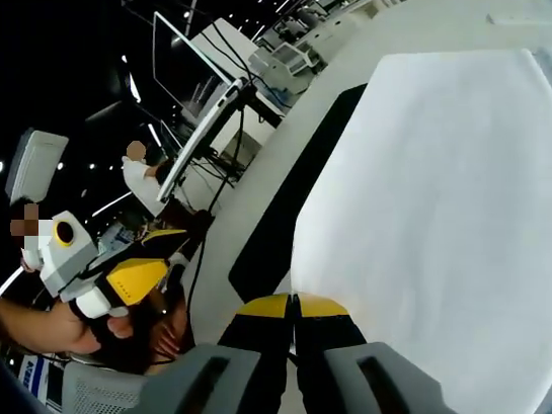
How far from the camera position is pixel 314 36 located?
2.038 m

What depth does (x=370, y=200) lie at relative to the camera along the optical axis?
0.143 metres

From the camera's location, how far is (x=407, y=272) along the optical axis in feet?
0.316

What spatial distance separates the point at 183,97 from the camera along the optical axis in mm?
523

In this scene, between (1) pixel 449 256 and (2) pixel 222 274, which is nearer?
(1) pixel 449 256

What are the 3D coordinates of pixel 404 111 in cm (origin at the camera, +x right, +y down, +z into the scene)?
(11.7, -8.7, 15.6)

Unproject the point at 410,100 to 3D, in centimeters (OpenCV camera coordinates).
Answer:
(12.7, -10.1, 15.5)

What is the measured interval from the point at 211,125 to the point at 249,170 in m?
0.123

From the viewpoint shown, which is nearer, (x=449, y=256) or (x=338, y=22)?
(x=449, y=256)

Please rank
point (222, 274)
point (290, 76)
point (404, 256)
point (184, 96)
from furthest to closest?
point (290, 76), point (184, 96), point (222, 274), point (404, 256)

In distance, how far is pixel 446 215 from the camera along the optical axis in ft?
0.303

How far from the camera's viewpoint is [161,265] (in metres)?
0.130

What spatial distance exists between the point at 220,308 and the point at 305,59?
3070 mm

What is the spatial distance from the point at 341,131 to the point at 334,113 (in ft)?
0.188

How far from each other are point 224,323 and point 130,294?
116 millimetres

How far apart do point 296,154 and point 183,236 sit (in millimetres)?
193

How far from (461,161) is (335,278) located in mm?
114

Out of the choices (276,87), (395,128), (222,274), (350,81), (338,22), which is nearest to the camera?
(395,128)

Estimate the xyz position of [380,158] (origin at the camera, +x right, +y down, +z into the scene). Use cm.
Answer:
(8.3, -3.9, 15.3)

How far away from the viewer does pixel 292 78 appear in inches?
114.30

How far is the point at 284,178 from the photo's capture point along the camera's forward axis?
0.282m

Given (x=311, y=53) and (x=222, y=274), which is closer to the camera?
(x=222, y=274)

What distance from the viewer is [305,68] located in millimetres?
2575
